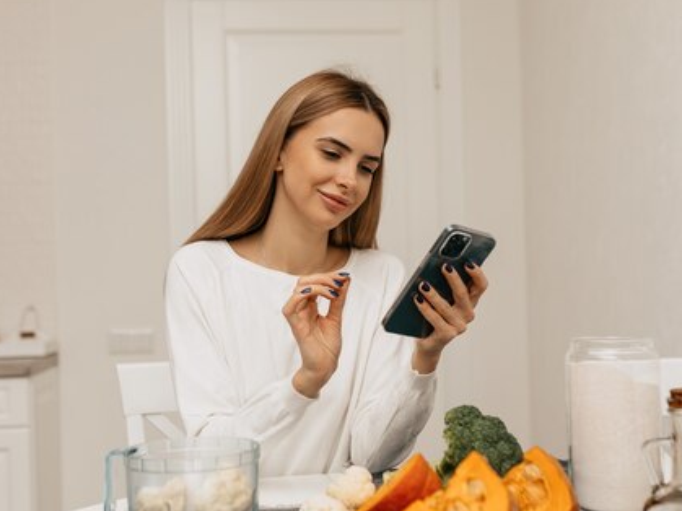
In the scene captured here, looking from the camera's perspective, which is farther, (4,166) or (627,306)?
(4,166)

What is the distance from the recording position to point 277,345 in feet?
5.73

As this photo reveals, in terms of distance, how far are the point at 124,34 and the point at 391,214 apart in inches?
46.3

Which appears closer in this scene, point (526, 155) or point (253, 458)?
point (253, 458)

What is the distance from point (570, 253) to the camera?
2.97m

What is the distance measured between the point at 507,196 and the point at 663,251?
1.32m

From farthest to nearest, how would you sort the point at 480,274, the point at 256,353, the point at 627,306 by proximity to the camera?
the point at 627,306
the point at 256,353
the point at 480,274

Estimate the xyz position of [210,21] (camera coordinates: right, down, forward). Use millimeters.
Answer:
(-476, -852, 3427)

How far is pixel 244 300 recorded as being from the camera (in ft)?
5.78

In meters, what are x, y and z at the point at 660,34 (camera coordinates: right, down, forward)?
(0.75, -0.52, 2.23)

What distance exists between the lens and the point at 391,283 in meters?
1.88

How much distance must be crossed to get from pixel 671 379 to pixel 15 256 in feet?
8.36

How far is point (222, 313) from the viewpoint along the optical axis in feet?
5.64

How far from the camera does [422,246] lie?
11.4ft

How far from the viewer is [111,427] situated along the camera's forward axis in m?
3.39

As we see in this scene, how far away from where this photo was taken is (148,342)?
11.1 feet

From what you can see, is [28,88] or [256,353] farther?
[28,88]

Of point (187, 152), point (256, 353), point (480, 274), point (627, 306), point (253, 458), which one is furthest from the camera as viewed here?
point (187, 152)

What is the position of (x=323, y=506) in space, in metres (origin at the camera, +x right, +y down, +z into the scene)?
(-0.02, 0.24, 0.89)

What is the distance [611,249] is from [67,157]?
6.47ft

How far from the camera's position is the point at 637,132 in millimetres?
2378

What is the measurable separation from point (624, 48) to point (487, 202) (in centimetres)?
112

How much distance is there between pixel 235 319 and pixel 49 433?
173 cm
